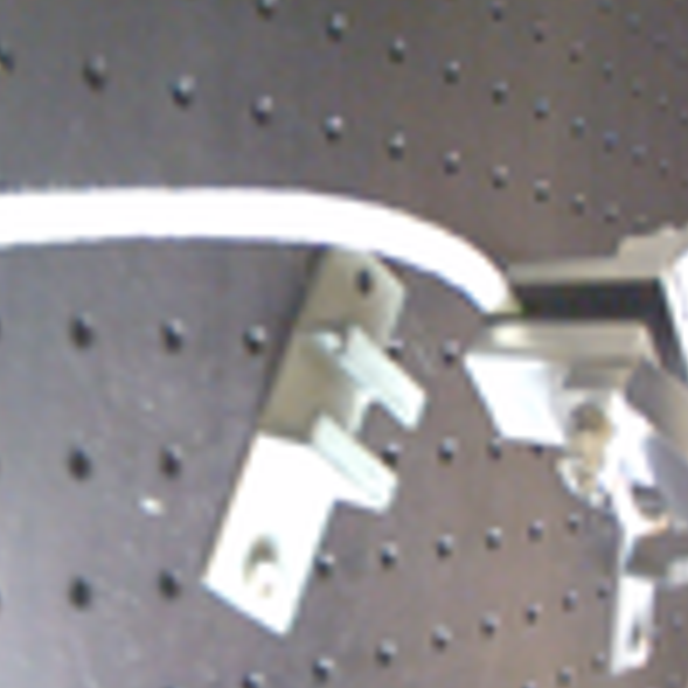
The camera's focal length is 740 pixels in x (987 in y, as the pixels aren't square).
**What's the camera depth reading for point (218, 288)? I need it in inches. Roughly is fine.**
Approx. 8 in.

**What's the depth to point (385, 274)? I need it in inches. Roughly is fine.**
Approx. 9 in.

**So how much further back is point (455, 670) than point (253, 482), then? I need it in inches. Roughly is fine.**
Approx. 2 in.

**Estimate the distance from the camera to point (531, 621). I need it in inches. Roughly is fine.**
Approx. 11 in.

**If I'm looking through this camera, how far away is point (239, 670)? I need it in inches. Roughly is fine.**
Approx. 8 in.

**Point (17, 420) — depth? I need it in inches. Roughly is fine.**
Approx. 6 in.

